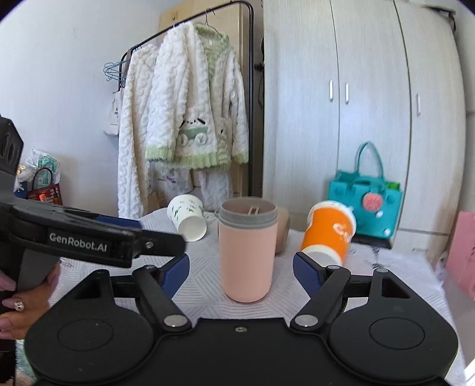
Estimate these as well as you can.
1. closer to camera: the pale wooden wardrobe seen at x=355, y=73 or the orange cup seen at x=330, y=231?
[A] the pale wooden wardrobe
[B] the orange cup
[B] the orange cup
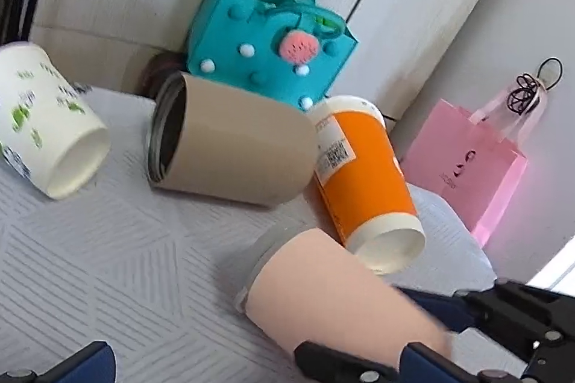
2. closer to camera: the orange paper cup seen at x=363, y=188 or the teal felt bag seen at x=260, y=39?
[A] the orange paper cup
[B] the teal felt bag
[A] the orange paper cup
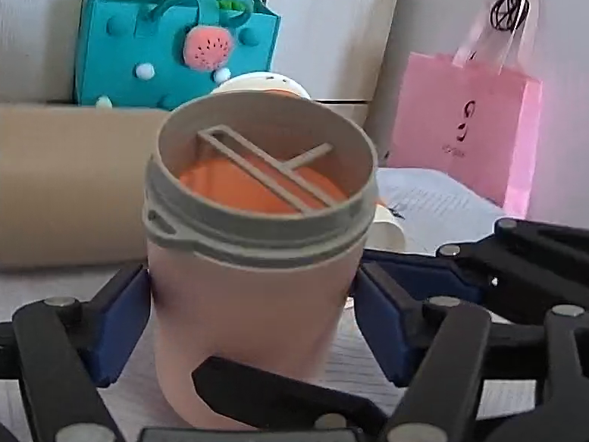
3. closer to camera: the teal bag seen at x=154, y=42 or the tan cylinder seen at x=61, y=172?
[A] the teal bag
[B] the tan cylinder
[B] the tan cylinder
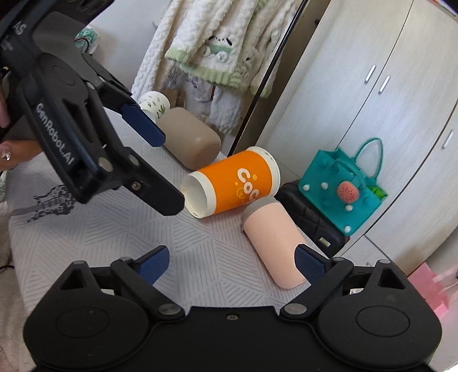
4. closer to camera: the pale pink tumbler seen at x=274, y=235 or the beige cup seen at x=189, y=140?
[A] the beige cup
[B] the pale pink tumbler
[B] the pale pink tumbler
